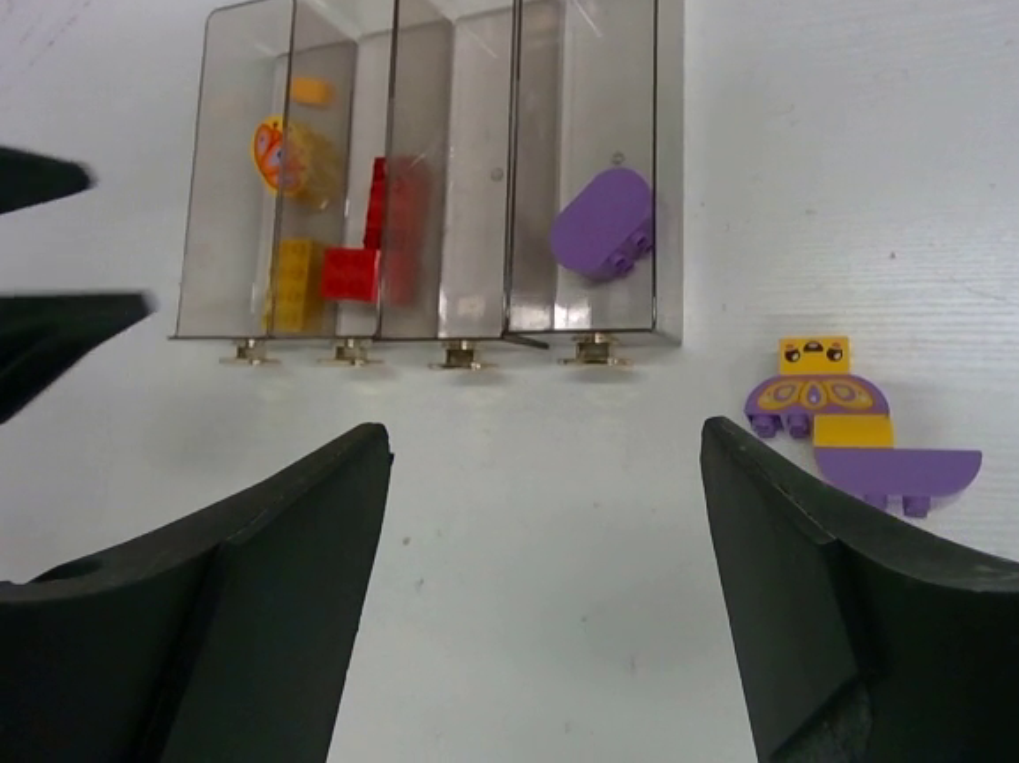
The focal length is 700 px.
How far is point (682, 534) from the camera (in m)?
0.374
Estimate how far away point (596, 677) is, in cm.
38.3
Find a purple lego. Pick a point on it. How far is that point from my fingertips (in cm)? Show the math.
Where the fingertips would meet: at (544, 434), depth: about 14.9 cm
Purple lego: at (604, 223), depth: about 37.2 cm
Ahead = object depth - fingertip depth = 37.2 - 14.9 = 22.3 cm
Right of the fingertips: about 2.5 cm
Down from the fingertips: about -8.3 cm
Total distance = sqrt(ahead^2 + right^2 + down^2) = sqrt(22.3^2 + 2.5^2 + (-8.3)^2) = 23.9 cm
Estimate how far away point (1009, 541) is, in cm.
31.8
